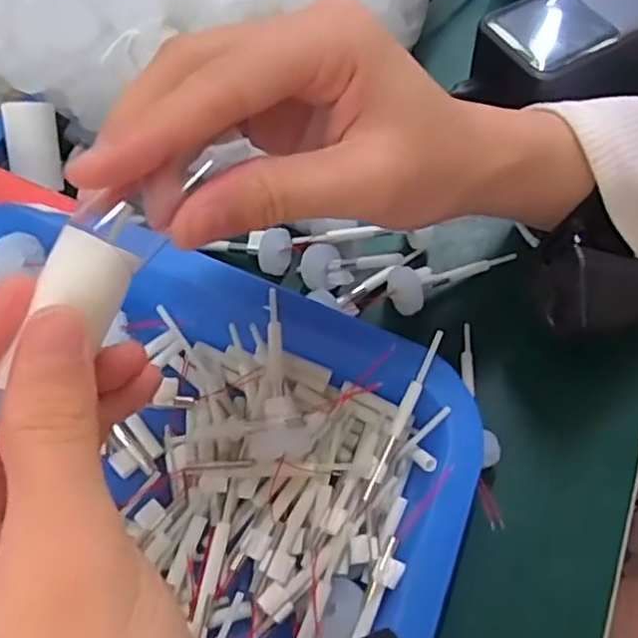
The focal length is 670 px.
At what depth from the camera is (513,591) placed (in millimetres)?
249

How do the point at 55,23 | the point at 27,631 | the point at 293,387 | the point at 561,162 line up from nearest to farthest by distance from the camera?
the point at 27,631, the point at 561,162, the point at 293,387, the point at 55,23

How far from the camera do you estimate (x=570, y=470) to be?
26.8 cm

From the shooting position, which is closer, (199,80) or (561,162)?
(199,80)

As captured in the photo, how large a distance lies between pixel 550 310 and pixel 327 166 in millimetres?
108

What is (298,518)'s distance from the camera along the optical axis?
0.24m

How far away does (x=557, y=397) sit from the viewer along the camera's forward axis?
280 millimetres

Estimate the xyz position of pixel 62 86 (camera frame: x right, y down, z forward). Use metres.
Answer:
(-0.110, -0.103, 0.301)

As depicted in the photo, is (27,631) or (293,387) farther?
(293,387)

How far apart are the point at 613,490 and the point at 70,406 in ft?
0.67

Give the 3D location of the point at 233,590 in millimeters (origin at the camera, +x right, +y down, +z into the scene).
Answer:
(-27, 91, 243)

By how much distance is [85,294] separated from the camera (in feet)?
0.55

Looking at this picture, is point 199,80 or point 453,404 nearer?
point 199,80

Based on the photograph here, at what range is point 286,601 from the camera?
0.759 feet

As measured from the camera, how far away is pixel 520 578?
25.0 cm

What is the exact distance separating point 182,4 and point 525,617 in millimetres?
279

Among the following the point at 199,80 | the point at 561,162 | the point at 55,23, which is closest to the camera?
the point at 199,80

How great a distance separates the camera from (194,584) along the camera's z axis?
240 millimetres

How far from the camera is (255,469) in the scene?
243 millimetres

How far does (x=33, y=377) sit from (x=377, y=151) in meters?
0.10

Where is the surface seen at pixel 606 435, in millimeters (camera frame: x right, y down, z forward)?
(119, 48, 270)

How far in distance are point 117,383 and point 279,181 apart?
0.216 feet
